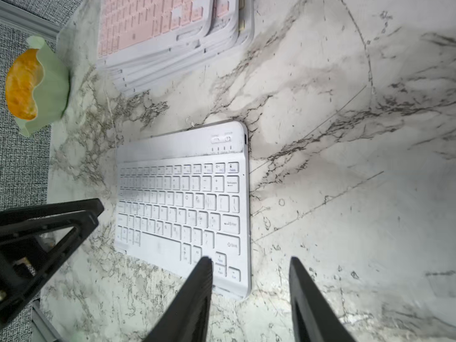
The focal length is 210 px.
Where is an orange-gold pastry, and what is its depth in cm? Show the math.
Position in the image: (25, 73)
Endpoints: (18, 117), (28, 49)
Apparent size = sqrt((28 - 18)^2 + (117 - 49)^2) = 69 px
Actual size: about 14.4 cm
Distance from the camera = focal length * actual size / apparent size = 210 * 14.4 / 69 = 43.8 cm
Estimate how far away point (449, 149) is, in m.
0.116
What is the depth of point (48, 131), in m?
0.647
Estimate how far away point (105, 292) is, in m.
0.342
